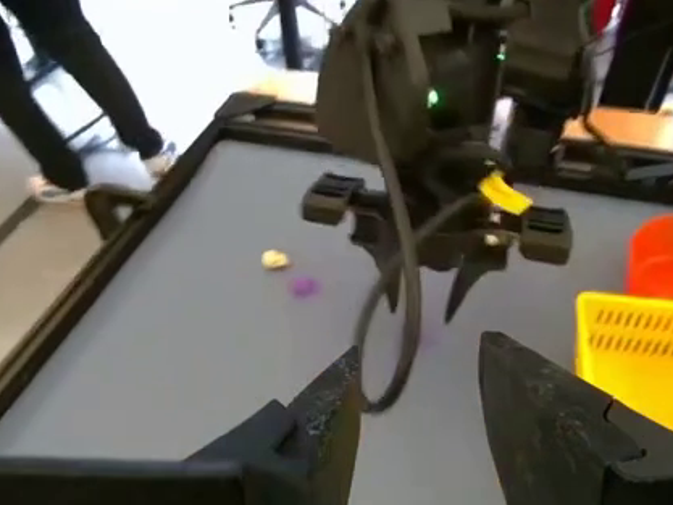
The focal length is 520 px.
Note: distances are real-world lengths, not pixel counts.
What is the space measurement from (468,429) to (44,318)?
361 mm

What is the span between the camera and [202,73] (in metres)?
2.609

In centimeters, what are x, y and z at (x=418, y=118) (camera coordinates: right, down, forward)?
(4.0, -6.5, 25.2)

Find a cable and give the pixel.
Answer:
(391,326)

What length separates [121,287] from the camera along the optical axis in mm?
490

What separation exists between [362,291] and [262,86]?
1.235 ft

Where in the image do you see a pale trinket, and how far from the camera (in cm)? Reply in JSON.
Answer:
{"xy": [273, 258], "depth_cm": 49.3}

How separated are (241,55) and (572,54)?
2.527m

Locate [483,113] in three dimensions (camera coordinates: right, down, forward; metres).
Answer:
(0.085, -0.080, 0.301)

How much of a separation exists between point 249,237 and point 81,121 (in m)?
2.204

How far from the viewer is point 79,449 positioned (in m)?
0.382

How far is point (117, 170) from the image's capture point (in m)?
2.103

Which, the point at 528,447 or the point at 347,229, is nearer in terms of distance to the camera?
the point at 528,447

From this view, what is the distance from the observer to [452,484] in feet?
1.127

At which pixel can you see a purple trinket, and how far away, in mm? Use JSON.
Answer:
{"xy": [305, 286], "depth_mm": 475}

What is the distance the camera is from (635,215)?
20.00 inches

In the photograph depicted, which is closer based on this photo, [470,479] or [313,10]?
[470,479]

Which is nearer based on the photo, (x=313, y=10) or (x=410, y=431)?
(x=410, y=431)

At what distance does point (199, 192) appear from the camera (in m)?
0.580

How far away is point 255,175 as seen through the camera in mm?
594
